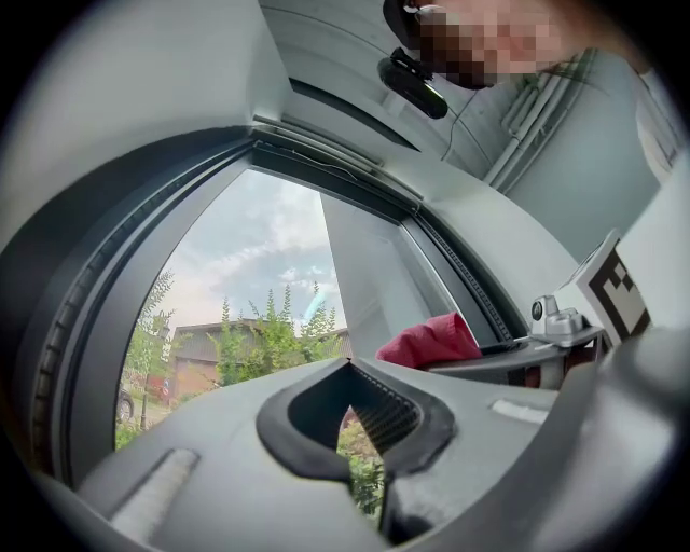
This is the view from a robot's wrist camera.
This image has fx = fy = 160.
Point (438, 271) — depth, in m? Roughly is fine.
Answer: 0.52 metres
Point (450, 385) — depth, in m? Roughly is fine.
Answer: 0.06 metres
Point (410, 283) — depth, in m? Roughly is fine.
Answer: 0.68 metres
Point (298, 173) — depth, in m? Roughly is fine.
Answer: 0.46 metres
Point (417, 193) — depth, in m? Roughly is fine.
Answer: 0.65 metres
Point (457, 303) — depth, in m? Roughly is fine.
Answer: 0.44 metres
